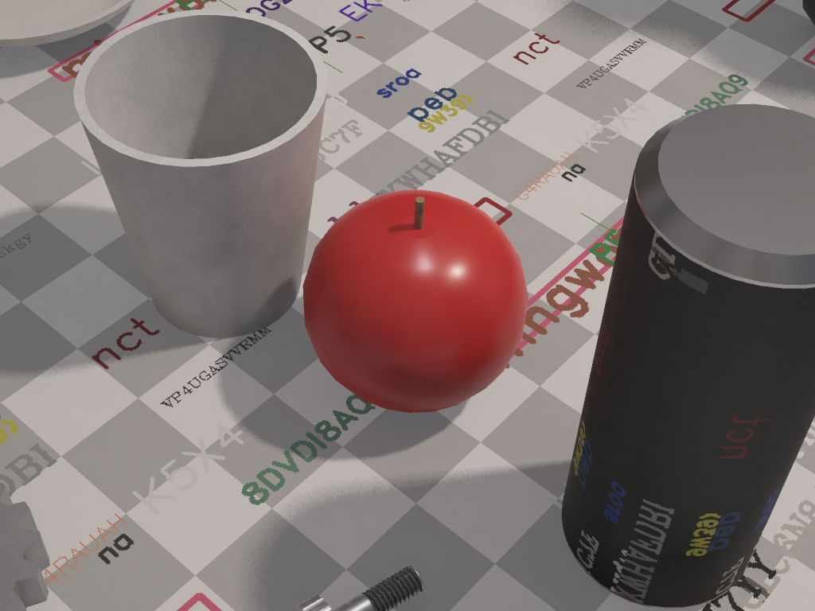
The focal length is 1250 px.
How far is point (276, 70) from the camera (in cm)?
37.5
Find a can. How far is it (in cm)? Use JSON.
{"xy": [699, 358], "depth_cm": 25.6}
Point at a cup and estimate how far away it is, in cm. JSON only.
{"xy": [219, 209], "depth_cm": 34.1}
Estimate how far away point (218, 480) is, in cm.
35.7
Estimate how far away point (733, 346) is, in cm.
25.0
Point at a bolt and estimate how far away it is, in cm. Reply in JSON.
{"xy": [376, 595], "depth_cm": 32.0}
